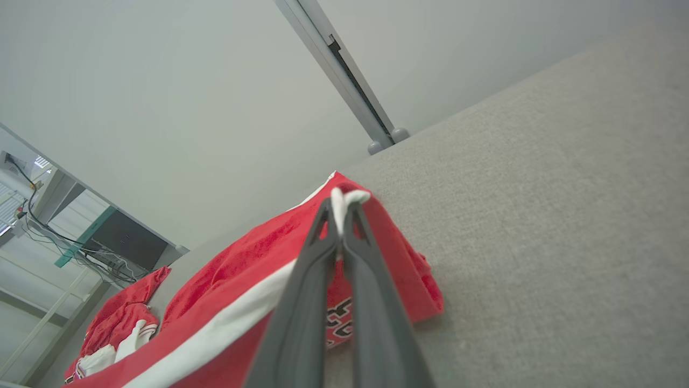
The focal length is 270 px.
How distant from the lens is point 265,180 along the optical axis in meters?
0.791

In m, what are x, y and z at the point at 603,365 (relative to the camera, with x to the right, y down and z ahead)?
(0.116, 0.077, 0.107)

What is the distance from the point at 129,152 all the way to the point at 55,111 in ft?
0.736

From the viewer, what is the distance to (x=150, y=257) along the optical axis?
75.48 inches

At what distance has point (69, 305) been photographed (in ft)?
7.236

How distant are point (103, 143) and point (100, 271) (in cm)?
159.8

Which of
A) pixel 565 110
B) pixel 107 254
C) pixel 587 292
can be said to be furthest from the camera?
pixel 107 254

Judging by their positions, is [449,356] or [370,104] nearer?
[449,356]

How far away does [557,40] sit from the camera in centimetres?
47.0

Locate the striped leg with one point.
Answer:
(350, 198)

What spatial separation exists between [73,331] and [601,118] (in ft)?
11.183

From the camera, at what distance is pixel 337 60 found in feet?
1.816

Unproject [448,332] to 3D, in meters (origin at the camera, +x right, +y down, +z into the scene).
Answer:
(0.063, 0.084, 0.153)

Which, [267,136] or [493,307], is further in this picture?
[267,136]

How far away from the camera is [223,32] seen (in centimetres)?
53.3

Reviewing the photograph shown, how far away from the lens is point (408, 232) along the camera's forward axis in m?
0.223

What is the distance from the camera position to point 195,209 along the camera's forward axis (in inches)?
36.47

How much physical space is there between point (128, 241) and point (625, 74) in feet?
8.022
